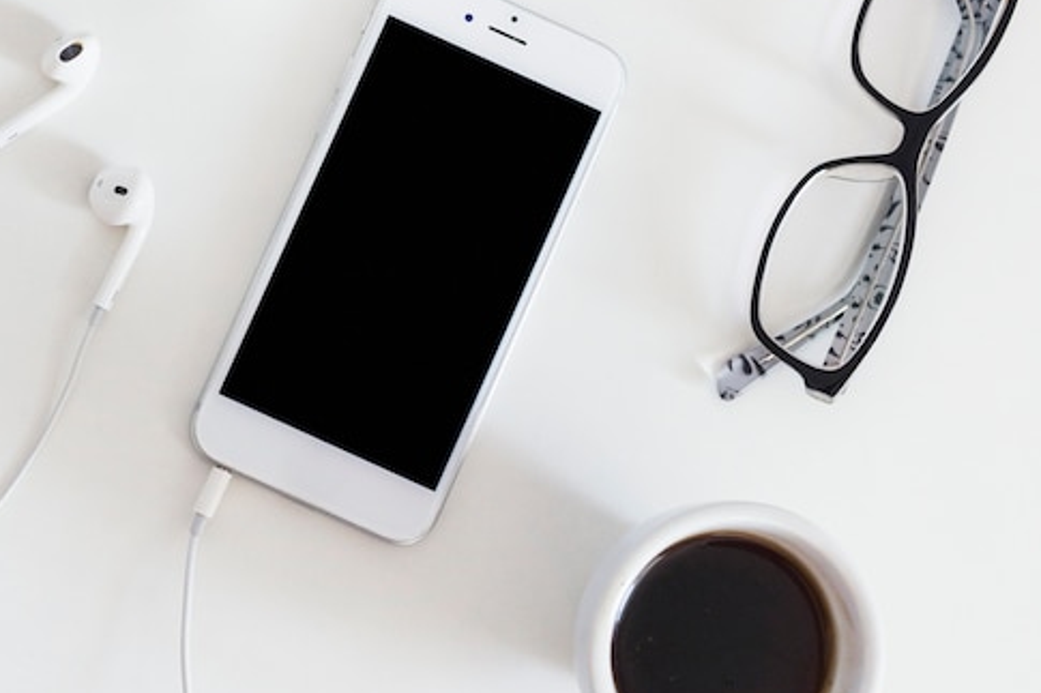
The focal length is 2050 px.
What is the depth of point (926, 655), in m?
0.558
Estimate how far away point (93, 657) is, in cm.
53.1
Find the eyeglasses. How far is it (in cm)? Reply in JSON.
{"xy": [885, 189], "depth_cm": 55.6}
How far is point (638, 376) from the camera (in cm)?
54.7
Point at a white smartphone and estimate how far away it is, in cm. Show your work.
Position in the image: (408, 256)
Opposite edges: (301, 500), (516, 7)
Size in the image = √((516 − 301)² + (500 − 7)²) = 538 px
Real size ≈ 13.9 cm
Depth = focal length × real size ÷ size in the image = 2050 × 13.9 ÷ 538 = 53.0 cm
